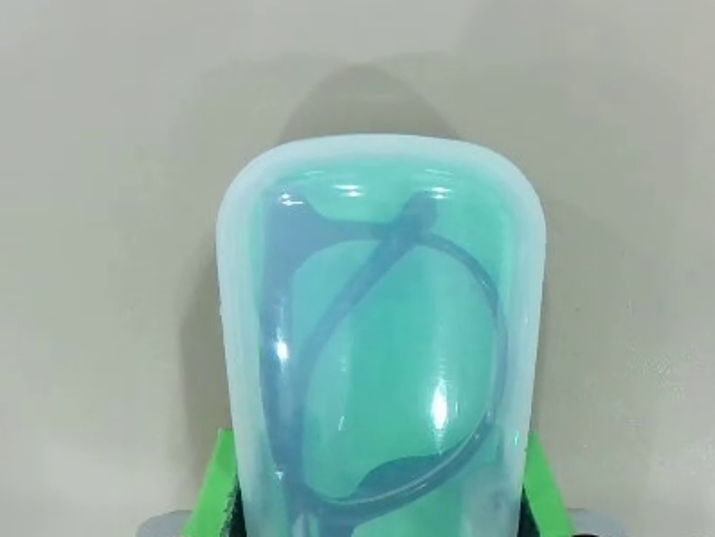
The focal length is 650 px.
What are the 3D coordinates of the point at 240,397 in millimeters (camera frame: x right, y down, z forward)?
(-21, 23, 116)

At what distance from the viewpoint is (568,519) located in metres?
0.107

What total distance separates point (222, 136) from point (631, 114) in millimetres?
89

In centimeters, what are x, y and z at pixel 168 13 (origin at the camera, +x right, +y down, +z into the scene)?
(-4.2, -5.5, 13.1)

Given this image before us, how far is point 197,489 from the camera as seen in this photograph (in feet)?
0.512

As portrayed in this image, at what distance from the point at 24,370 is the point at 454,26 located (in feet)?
0.432

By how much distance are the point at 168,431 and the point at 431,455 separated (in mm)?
72

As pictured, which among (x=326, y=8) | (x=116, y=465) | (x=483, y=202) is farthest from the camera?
(x=116, y=465)

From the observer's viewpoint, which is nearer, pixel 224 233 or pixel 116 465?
pixel 224 233

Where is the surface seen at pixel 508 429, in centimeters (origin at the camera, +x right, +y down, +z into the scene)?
(2.7, 2.9, 11.4)

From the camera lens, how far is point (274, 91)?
13.5 centimetres

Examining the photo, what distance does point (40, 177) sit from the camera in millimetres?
140

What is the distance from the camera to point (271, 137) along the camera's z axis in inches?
5.38

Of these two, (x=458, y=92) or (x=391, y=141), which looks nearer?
(x=391, y=141)

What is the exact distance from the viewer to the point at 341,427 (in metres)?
0.114

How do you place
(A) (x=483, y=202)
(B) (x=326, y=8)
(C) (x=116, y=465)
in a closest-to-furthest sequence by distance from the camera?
(A) (x=483, y=202), (B) (x=326, y=8), (C) (x=116, y=465)

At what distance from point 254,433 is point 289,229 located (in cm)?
3.7

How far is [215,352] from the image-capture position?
5.81 inches

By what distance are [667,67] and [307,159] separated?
0.274 ft

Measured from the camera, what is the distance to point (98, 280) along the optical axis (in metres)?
0.145

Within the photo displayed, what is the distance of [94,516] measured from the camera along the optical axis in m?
0.160

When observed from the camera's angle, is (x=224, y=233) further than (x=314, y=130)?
No
